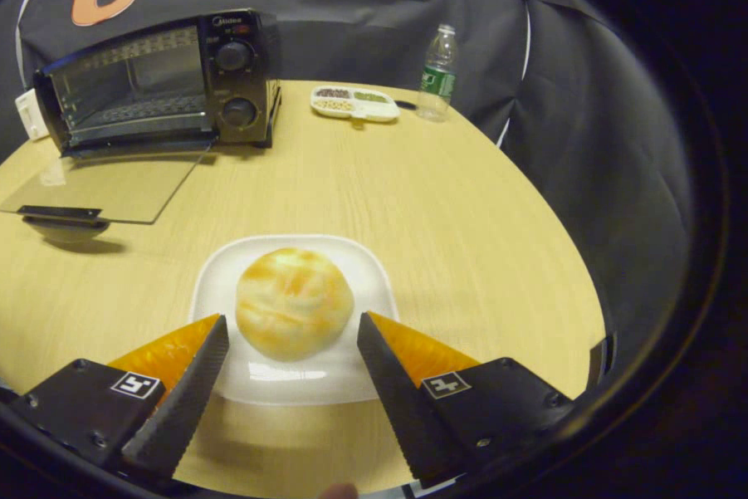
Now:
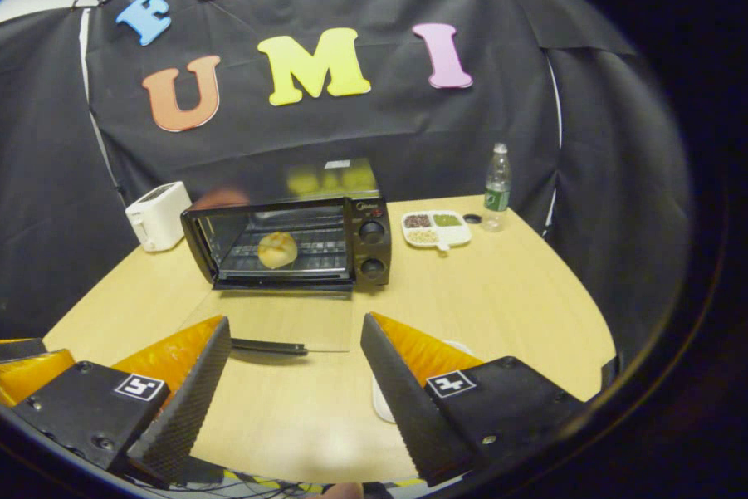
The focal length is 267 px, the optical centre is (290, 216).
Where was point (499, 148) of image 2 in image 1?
[445, 28]
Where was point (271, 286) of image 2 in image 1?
[121, 148]
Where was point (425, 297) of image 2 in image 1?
[317, 167]
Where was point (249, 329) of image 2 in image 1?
[82, 204]
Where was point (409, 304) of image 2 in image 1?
[295, 173]
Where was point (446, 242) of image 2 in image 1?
[364, 112]
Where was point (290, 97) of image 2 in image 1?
out of view
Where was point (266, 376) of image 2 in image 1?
[76, 264]
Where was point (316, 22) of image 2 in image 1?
out of view
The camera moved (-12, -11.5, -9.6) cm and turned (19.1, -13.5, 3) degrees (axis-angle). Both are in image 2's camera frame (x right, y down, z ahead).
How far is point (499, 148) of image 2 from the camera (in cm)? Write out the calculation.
Match in image 1: (445, 28)
Lens distortion: too large to triangulate
Estimated depth ≈ 41.5 cm
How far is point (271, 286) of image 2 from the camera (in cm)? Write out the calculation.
Match in image 1: (121, 148)
Lens distortion: too large to triangulate
Estimated depth ≈ 45.2 cm
